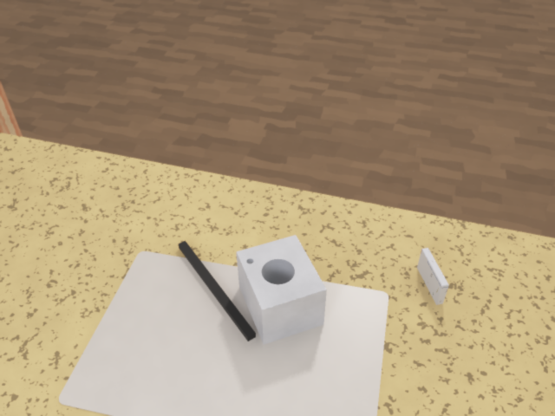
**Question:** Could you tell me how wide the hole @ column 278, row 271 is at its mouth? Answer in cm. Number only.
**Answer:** 4

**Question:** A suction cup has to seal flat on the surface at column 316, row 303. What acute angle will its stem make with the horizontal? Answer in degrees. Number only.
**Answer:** 0

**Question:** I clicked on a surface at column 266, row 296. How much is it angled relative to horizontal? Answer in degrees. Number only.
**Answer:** 0

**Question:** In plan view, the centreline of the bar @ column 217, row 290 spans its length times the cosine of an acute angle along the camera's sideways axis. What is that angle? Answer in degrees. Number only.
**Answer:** 56

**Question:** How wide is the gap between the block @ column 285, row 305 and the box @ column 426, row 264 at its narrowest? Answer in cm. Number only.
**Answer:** 16

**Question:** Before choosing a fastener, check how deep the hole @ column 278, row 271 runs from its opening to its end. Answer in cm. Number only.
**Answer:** 5

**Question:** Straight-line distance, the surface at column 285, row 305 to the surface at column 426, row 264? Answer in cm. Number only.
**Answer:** 22

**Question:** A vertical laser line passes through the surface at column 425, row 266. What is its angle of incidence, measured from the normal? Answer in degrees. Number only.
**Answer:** 89

